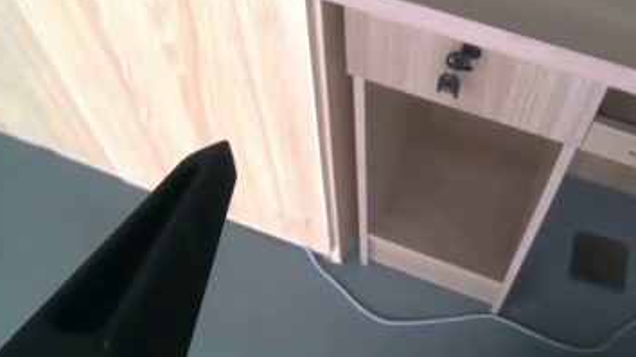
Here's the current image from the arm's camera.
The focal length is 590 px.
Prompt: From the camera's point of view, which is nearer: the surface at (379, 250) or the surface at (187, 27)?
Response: the surface at (187, 27)

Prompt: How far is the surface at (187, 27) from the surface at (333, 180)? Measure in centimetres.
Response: My estimate is 30.8 cm.

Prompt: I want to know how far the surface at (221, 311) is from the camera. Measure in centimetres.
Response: 121.0 cm.

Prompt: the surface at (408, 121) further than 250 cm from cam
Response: no

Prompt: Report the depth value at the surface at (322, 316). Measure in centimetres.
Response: That's 118.0 cm.

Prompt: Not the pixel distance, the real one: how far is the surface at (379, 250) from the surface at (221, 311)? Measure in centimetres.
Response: It's about 33.6 cm.

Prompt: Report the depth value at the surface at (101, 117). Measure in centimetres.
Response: 113.1 cm.

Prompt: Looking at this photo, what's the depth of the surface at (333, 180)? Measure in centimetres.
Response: 93.4 cm, roughly.

